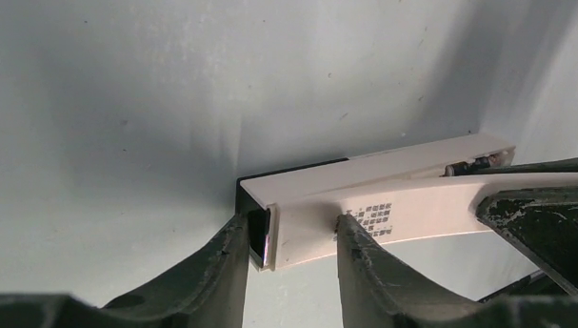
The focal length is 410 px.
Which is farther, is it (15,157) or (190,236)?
(190,236)

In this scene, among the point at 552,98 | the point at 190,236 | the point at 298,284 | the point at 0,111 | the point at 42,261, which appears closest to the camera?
the point at 0,111

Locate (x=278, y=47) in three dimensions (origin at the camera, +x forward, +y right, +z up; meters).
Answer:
(0.136, -0.003, 0.038)

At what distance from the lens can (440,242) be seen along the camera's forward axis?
25.8cm

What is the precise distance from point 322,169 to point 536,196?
8.8 cm

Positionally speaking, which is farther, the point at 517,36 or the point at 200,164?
the point at 517,36

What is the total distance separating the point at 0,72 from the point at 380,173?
127mm

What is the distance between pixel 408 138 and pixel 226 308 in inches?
5.07

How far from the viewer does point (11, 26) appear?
0.096 m

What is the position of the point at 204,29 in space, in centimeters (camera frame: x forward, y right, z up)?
(12.0, -2.5, 3.9)

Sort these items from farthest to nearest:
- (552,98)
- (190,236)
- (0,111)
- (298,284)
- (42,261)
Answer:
(552,98)
(298,284)
(190,236)
(42,261)
(0,111)

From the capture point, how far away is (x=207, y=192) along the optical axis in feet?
0.475

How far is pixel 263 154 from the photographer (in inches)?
5.96

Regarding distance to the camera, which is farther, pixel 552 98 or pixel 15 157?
pixel 552 98

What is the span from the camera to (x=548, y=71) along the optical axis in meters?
0.239

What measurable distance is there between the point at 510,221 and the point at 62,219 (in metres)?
0.166

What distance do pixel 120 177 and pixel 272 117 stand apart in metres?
0.054

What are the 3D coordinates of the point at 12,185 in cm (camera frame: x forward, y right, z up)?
(11.0, -7.4, -0.6)

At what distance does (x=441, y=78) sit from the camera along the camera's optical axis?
0.618ft

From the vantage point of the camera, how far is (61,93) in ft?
0.352

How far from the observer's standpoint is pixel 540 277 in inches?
15.69

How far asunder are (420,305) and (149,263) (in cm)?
10.4

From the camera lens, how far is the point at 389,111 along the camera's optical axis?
0.585ft
